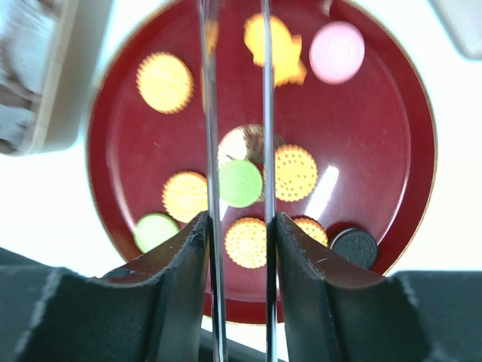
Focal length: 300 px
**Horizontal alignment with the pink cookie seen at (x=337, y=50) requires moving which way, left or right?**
Should be right.

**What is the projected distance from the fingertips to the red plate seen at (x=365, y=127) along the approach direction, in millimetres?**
Roughly 119mm.

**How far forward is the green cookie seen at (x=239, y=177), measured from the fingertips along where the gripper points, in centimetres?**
Around 9.1cm to go.

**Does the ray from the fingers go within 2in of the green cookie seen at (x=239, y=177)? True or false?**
False

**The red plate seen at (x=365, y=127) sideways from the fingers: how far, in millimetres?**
From here, 108mm to the right.

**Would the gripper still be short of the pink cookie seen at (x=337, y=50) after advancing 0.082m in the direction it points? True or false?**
True

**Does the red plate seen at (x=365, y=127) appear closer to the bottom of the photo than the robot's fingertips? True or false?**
False.

